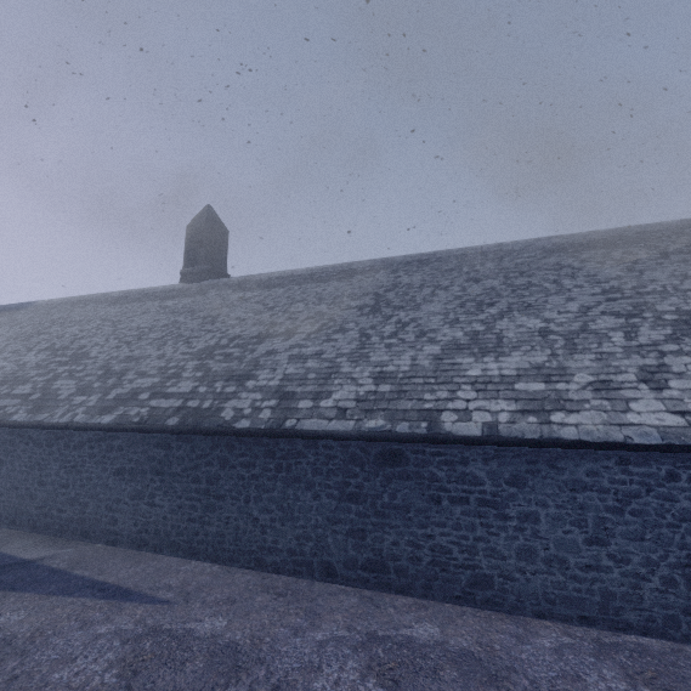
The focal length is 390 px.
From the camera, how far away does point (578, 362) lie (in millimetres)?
7721

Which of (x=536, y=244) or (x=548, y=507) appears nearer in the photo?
(x=548, y=507)

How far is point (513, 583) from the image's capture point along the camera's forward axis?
6475 mm

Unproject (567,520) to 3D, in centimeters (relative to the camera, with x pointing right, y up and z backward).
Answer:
(366, -288, -632)

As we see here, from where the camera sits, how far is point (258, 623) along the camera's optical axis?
623cm

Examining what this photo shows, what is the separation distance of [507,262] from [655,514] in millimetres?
8381

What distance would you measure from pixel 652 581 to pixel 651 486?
4.55 feet

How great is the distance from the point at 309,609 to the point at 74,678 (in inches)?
127

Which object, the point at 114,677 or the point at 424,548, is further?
the point at 424,548

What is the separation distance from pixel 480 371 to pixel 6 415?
13.5 meters

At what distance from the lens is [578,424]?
6504 mm

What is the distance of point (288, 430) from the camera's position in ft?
26.8

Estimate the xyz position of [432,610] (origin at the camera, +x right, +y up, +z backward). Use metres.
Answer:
(1.49, -4.48, -6.58)

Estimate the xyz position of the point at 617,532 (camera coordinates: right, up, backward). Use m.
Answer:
(4.31, -2.96, -6.05)

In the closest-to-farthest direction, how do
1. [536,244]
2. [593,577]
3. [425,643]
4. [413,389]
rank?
[425,643] → [593,577] → [413,389] → [536,244]

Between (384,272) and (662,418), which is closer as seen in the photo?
(662,418)

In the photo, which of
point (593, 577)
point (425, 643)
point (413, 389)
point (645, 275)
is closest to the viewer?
point (425, 643)

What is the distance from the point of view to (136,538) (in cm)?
945

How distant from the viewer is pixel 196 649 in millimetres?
5611

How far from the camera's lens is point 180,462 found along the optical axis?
9.31 m

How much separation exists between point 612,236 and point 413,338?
781 cm

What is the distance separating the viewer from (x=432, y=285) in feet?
40.3

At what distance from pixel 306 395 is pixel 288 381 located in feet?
2.79
